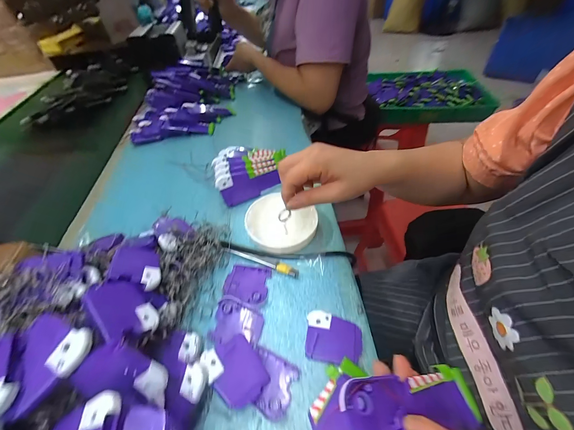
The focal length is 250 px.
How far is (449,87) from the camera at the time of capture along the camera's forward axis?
3.760 feet

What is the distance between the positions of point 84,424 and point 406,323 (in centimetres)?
37.1

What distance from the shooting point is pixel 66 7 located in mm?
1040

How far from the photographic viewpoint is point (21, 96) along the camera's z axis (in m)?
0.782

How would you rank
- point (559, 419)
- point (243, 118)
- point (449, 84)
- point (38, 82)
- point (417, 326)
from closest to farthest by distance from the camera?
point (559, 419), point (417, 326), point (243, 118), point (38, 82), point (449, 84)

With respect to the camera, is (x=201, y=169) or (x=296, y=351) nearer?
(x=296, y=351)

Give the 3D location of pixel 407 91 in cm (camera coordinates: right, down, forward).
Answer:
(54.7, -56.2, 115.4)

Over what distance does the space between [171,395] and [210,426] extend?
0.049m

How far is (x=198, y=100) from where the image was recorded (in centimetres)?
66.5

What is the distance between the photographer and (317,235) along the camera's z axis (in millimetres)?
377

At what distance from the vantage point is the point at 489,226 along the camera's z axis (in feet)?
0.857

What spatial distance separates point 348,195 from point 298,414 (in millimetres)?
227

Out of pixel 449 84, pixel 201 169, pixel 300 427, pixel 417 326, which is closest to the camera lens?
pixel 300 427

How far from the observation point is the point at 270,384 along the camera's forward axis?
265mm

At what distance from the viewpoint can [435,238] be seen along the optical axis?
2.304 feet

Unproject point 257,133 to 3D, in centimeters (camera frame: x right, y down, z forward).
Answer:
(-7.5, -21.0, 65.3)

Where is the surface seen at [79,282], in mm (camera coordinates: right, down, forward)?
(-211, 69, 259)

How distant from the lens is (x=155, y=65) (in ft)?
2.348

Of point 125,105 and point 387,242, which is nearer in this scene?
point 125,105

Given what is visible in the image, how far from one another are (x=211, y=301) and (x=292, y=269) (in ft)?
0.365

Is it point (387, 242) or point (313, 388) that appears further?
point (387, 242)

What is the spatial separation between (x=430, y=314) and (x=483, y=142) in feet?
0.784

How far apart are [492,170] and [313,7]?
56.6 cm
